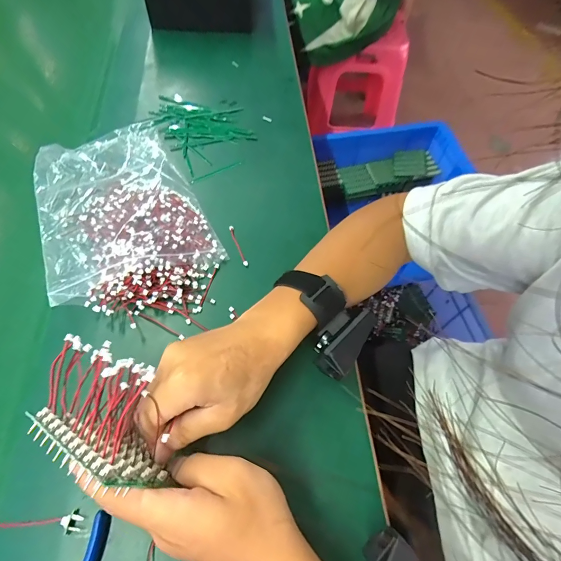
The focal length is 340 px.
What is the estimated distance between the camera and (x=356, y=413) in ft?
1.00

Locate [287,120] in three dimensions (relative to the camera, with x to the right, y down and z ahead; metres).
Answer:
(0.010, -0.235, 0.508)

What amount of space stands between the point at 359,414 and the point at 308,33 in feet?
3.75

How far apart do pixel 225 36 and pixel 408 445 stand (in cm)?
71.8

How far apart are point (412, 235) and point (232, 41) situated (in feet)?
1.66

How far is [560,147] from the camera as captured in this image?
6.447ft

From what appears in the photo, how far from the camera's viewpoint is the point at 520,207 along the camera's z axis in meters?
0.27

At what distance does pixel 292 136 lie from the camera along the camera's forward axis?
496 millimetres

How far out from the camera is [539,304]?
0.927 feet

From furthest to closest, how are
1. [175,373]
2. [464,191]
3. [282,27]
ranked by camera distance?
1. [282,27]
2. [464,191]
3. [175,373]

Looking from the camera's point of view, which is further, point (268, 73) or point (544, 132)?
point (544, 132)

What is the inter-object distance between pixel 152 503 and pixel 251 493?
0.06 meters

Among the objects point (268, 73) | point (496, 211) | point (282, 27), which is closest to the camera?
point (496, 211)

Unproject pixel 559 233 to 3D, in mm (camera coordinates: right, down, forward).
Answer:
(204, -34, 251)

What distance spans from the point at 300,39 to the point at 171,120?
808 millimetres

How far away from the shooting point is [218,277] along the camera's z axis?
0.37 meters

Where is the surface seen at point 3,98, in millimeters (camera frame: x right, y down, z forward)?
(-1206, -794, 1508)

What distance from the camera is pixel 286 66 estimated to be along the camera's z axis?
56.4 cm

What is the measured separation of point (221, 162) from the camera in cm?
45.7

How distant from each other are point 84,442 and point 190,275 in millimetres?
185

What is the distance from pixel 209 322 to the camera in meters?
0.34

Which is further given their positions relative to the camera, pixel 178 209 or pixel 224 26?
pixel 224 26

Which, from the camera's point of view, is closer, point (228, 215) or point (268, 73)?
point (228, 215)
